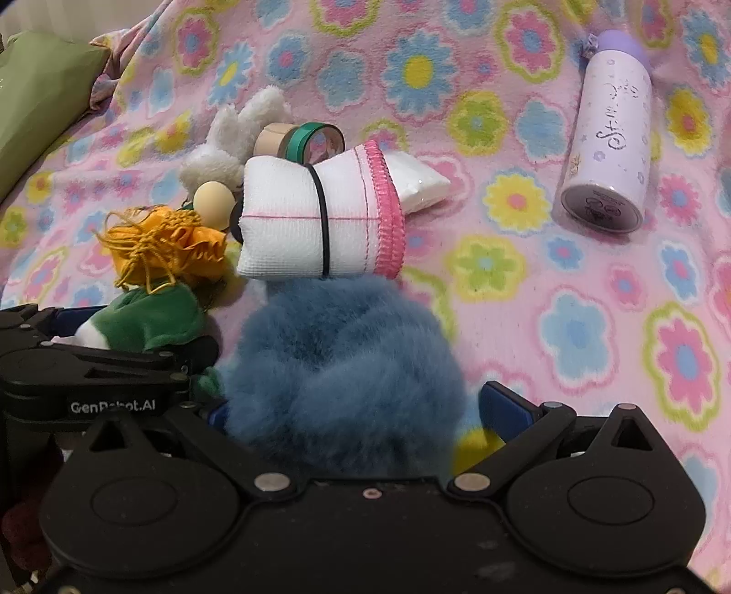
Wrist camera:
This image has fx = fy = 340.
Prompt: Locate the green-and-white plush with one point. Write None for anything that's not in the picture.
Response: x=146, y=320

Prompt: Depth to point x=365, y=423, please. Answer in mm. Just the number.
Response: 95

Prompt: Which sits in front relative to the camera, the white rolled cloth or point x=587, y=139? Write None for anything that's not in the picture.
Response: white rolled cloth

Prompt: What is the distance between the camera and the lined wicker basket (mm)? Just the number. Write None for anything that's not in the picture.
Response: None

